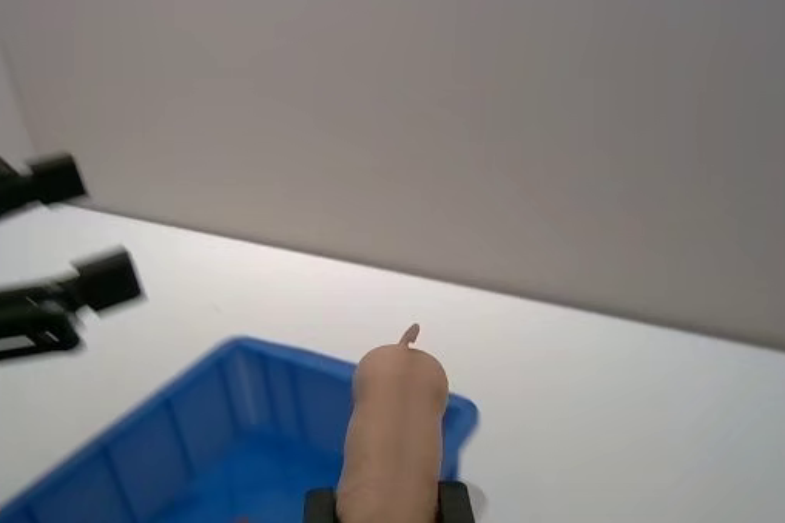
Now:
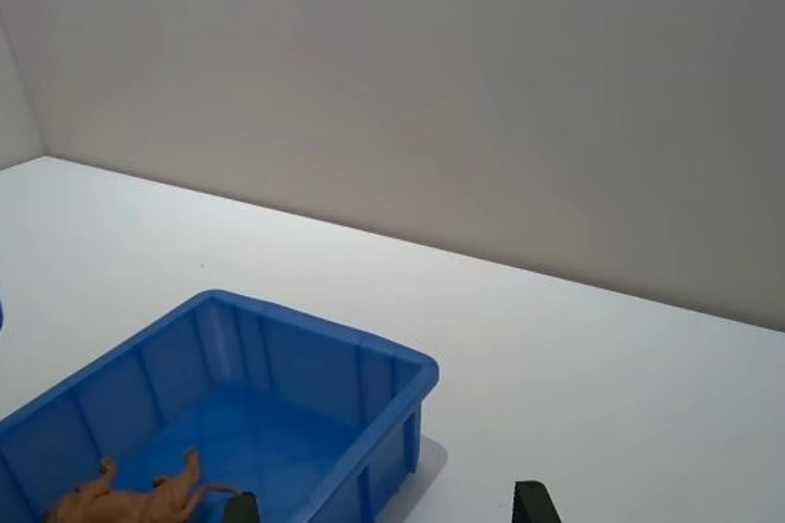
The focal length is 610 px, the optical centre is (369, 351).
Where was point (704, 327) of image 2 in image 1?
[730, 355]
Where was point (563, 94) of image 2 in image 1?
[578, 130]
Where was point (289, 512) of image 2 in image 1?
out of view
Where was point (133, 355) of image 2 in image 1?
[164, 407]
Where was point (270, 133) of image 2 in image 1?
[280, 175]
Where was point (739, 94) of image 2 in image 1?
[755, 125]
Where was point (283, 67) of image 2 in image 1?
[292, 110]
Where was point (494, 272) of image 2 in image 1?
[513, 306]
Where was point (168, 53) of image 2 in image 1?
[177, 100]
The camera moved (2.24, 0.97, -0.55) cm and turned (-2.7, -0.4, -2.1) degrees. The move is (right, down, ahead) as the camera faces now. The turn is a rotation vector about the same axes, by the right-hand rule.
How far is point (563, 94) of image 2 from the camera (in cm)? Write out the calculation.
In image 1: (578, 130)
Lens distortion: small
With the camera's turn undone = (578, 130) rotated by (2.7, 0.4, 2.1) degrees = (595, 104)
Parallax in x = 595 - 563 = 32 px
Pixels from centre = 595 - 369 = 226 px
Depth = (focal length * move right - pixels from centre * move ahead) / parallax = (610 * 2.24 - 226 * (-0.55)) / 32 = (1366.4 - (-124.3)) / 32 = 1490.7 / 32 = 46.6 cm
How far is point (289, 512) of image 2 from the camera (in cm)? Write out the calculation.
In image 1: out of view, so can't triangulate
Depth: about 34.6 cm
